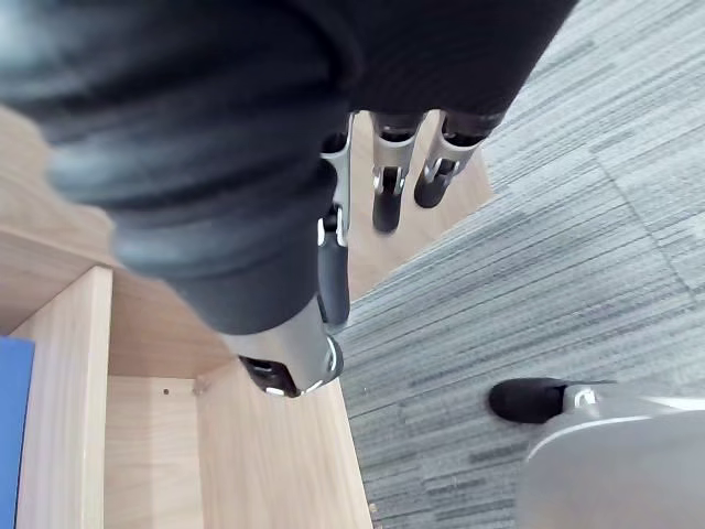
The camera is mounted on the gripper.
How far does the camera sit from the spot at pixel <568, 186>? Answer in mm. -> I'd say 580 millimetres.
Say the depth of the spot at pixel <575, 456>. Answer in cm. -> It's roughly 21.0 centimetres from the lens.
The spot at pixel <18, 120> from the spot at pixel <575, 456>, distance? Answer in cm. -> I'd say 46.0 centimetres.
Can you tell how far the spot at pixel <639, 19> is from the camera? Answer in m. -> Roughly 0.588 metres.
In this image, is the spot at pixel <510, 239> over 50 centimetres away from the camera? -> Yes.
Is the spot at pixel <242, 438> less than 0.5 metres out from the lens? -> No.
